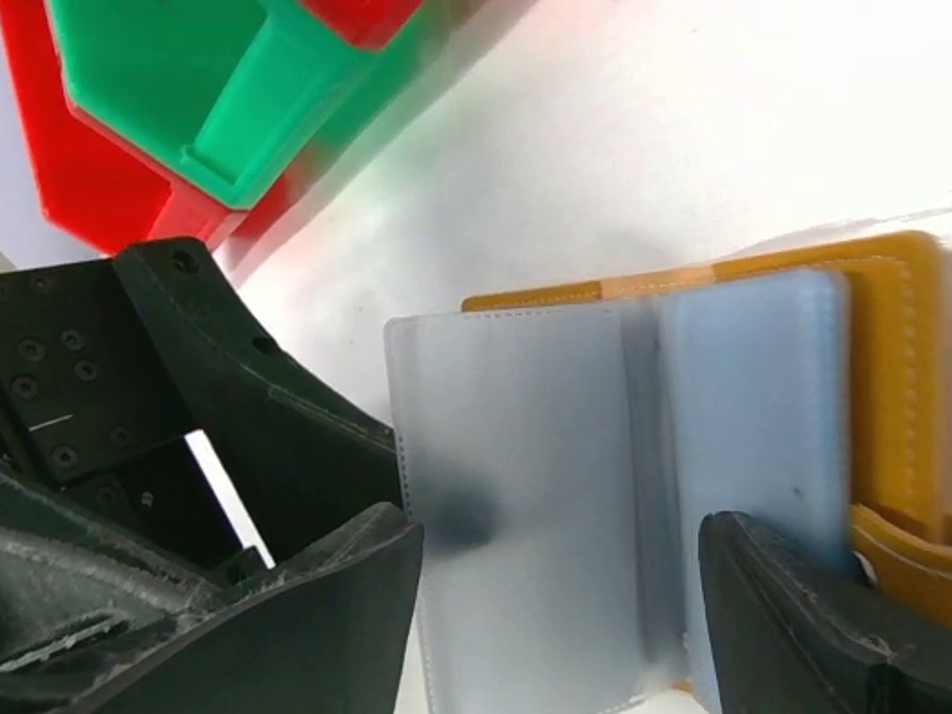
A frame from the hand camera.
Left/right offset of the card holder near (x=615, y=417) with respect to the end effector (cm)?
Right by 1.2 cm.
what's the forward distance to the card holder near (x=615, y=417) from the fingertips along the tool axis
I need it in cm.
2.3 cm.
